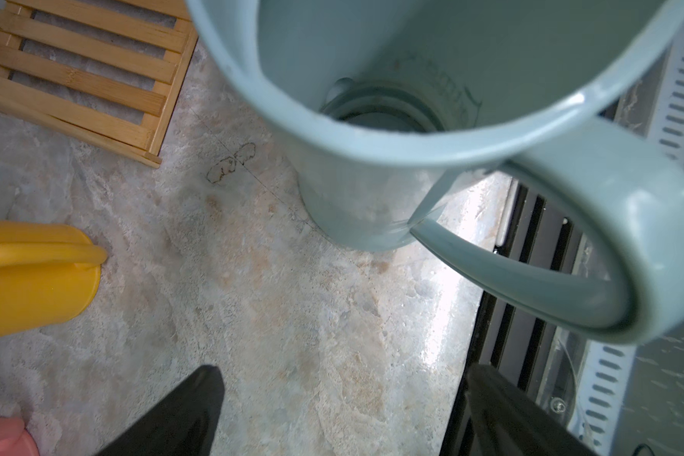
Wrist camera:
1. Does the yellow container at x=40, y=261 lie on the left-hand or right-hand side of the gripper?
left
2. Would the hand remain short of the yellow container at x=40, y=261 following a 200 millimetres forward move along its axis? (yes/no)
no
